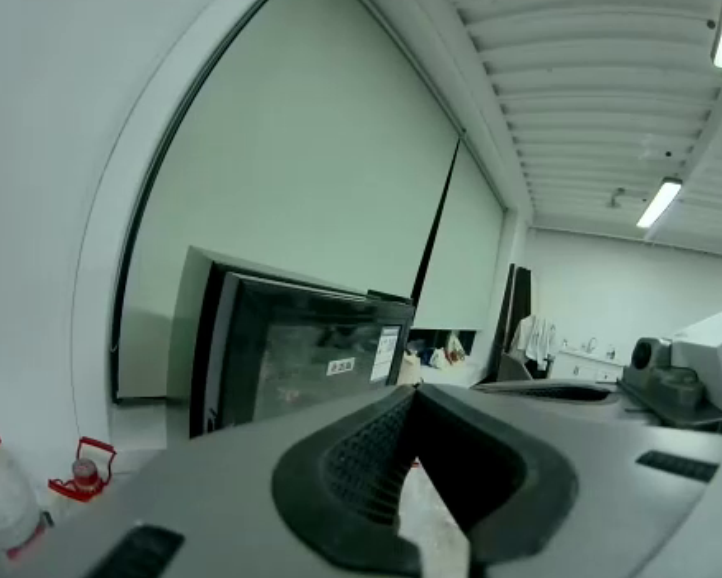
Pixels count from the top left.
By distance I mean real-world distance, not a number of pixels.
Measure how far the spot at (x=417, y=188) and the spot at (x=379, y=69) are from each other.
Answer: 0.808 meters
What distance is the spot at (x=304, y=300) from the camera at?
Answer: 0.350 meters
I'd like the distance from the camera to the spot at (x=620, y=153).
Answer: 1.388 meters
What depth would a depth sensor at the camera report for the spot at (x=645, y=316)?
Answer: 2.138 meters
